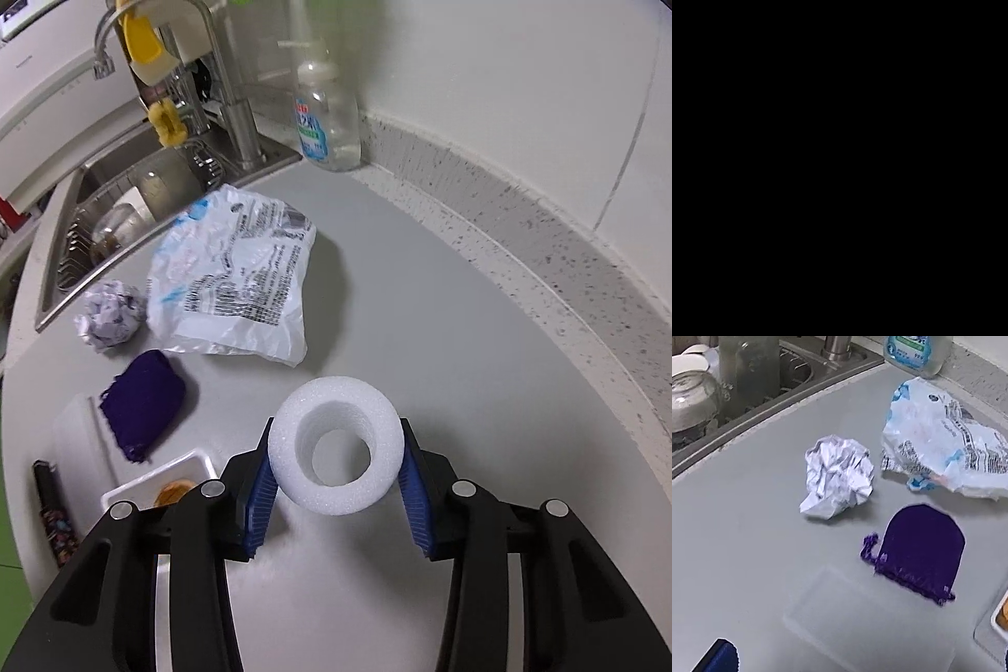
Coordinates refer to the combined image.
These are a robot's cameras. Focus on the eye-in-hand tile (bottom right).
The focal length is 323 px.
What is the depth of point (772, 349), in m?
0.320
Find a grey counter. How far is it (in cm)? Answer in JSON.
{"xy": [713, 537], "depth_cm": 21.1}
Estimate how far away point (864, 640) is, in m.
0.200
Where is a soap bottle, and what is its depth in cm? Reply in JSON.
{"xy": [920, 343], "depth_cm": 35.3}
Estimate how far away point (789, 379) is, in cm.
36.2
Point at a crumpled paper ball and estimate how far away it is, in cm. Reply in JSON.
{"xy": [839, 477], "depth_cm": 20.9}
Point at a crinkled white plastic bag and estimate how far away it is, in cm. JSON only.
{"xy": [949, 448], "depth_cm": 25.1}
